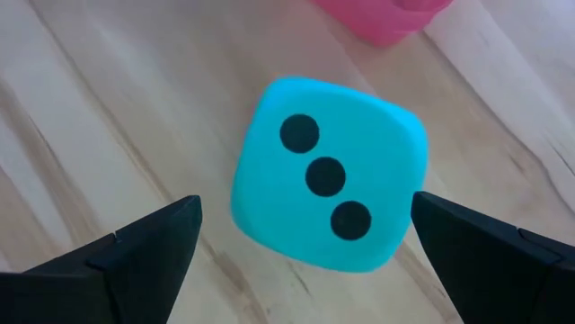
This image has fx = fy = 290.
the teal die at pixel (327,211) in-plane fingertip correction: 1 cm right, then 1 cm down
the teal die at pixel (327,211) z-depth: 13 cm
